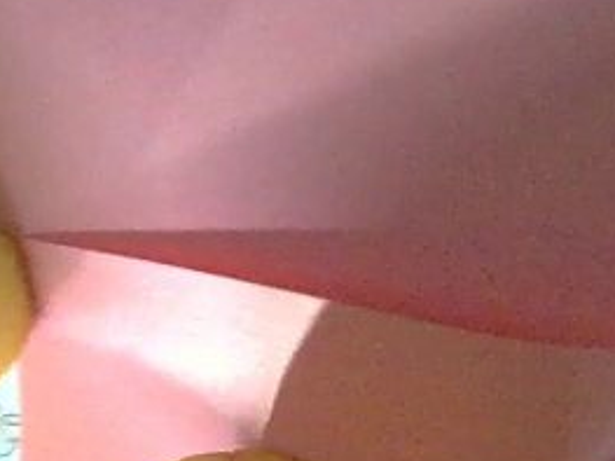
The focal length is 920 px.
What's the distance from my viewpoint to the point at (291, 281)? ~86 mm
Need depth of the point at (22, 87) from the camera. ~102 mm
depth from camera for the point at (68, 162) ~101 mm
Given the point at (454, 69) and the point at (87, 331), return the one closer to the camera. the point at (454, 69)
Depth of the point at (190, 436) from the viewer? ~105 mm
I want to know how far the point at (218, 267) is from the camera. ~92 mm
